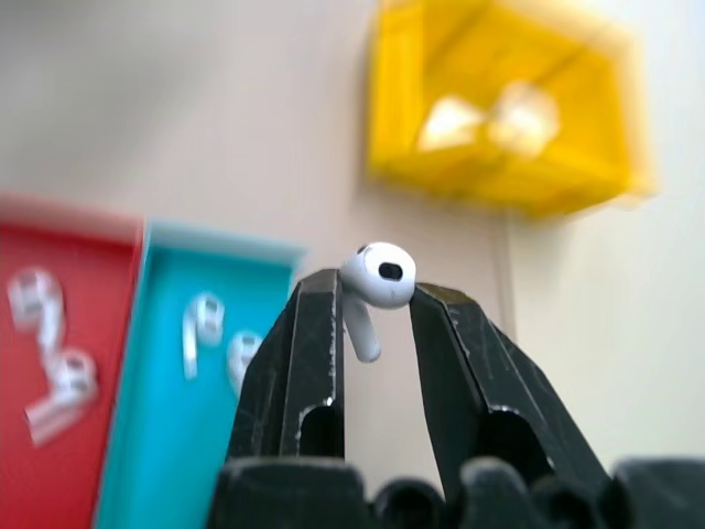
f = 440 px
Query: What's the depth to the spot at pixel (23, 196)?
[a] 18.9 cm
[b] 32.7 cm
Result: [a] 18.9 cm
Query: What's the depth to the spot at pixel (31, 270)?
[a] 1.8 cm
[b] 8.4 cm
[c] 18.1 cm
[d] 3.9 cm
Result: [c] 18.1 cm
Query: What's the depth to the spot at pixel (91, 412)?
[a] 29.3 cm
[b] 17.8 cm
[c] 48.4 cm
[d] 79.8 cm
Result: [b] 17.8 cm
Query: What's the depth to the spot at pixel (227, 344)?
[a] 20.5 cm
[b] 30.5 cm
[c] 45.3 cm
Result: [a] 20.5 cm
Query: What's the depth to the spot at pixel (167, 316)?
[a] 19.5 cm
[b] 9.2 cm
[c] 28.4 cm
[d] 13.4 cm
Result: [a] 19.5 cm
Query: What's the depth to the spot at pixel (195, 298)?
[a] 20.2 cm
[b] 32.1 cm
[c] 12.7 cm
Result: [a] 20.2 cm
